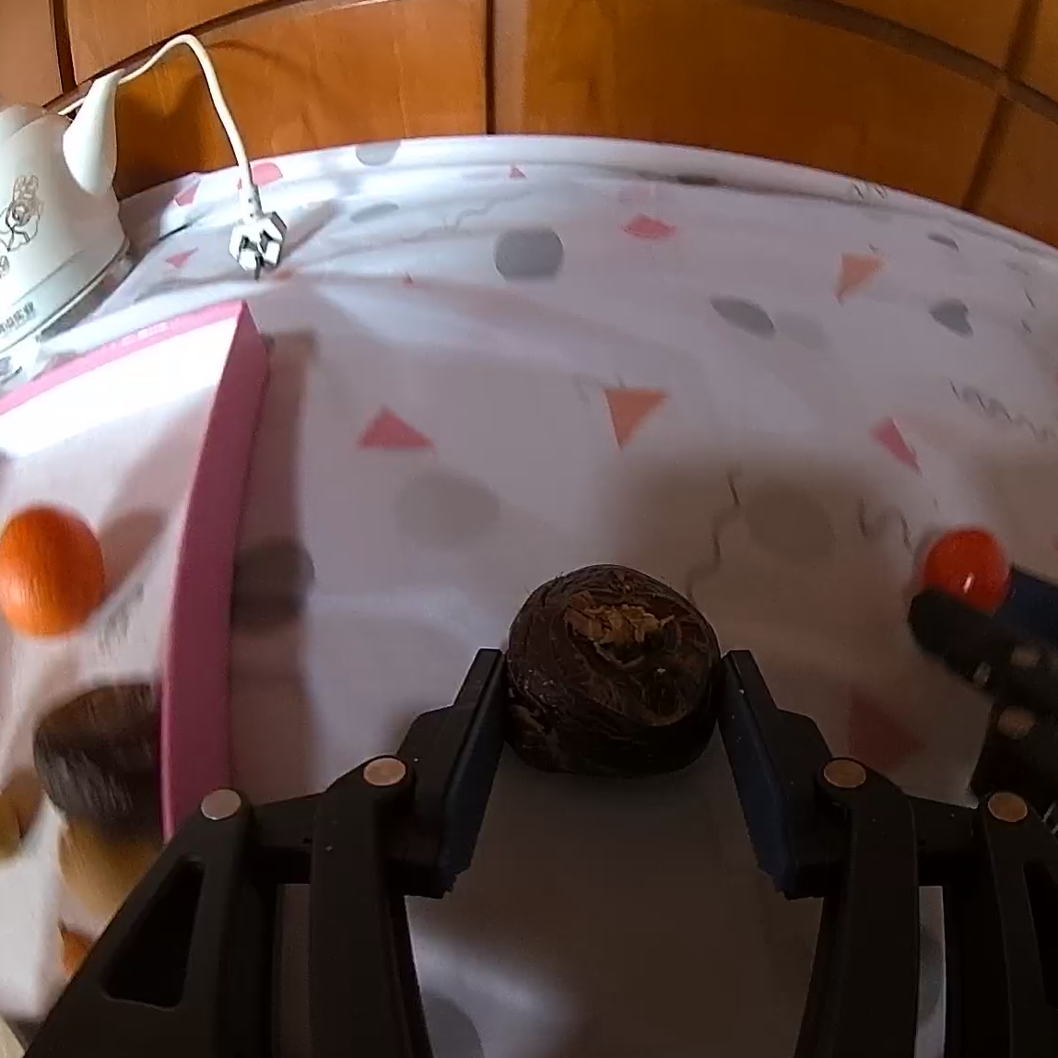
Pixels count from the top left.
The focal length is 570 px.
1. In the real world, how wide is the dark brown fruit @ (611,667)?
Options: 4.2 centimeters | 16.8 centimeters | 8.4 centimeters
4.2 centimeters
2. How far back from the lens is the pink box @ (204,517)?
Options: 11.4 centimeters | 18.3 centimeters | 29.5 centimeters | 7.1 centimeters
11.4 centimeters
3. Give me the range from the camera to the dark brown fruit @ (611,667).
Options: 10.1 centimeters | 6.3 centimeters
10.1 centimeters
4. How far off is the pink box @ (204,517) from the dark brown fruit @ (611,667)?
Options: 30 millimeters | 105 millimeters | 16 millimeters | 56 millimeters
105 millimeters
